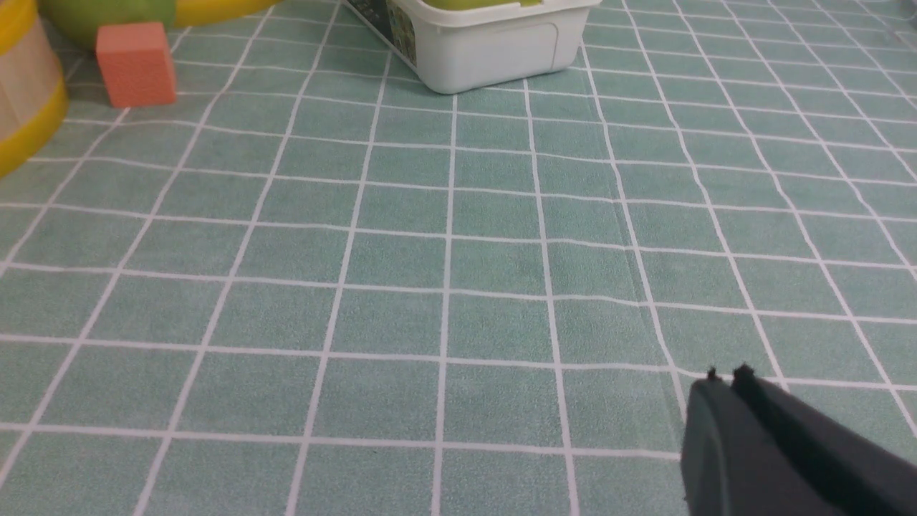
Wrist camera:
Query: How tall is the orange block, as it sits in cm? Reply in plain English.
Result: The orange block stands 3.9 centimetres high.
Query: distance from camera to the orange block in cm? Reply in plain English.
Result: The range from the camera to the orange block is 36.7 centimetres.
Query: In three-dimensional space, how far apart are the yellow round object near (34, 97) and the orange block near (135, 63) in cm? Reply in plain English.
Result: Taking depth into account, the yellow round object near (34, 97) and the orange block near (135, 63) are 5.4 centimetres apart.
